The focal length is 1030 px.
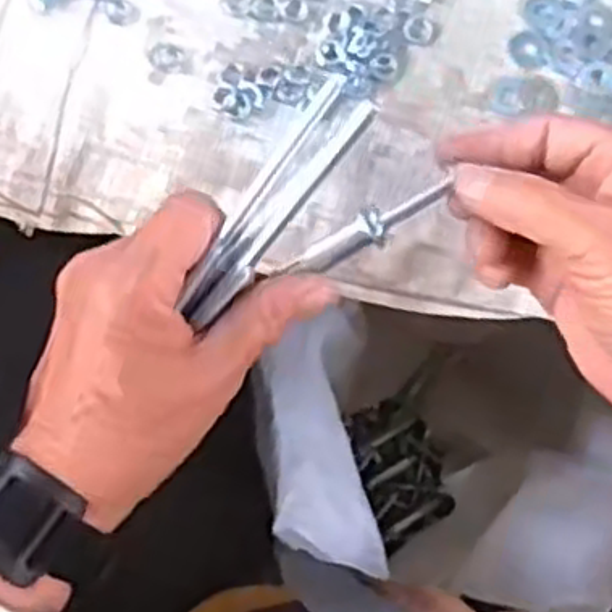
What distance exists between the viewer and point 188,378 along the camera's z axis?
375 mm

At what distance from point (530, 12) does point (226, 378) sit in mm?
233

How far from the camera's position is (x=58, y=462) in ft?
1.229

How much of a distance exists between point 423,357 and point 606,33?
1.523 feet

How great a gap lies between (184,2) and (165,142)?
72mm

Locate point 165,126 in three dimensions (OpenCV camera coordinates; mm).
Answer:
(-63, -81, 462)

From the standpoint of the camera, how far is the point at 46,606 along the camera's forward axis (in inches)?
14.77

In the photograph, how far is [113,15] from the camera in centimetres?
47.5

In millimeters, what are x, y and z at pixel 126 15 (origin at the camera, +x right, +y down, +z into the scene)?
(-83, -135, 475)

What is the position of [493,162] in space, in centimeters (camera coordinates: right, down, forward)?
(7.1, -5.5, 38.7)

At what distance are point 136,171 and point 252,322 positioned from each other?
110mm

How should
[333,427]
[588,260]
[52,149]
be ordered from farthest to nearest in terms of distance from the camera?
[333,427] → [52,149] → [588,260]

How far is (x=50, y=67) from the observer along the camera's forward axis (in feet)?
1.522

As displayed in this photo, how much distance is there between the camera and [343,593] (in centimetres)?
46.7

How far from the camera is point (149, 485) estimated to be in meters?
0.387

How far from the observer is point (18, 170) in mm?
458

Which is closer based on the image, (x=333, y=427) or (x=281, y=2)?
(x=281, y=2)

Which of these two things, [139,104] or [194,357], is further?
[139,104]

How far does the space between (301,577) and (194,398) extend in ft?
0.466

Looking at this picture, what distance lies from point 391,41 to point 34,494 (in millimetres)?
254

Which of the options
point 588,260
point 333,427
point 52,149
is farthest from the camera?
point 333,427

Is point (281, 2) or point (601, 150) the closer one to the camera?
point (601, 150)

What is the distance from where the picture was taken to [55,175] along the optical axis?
0.458m
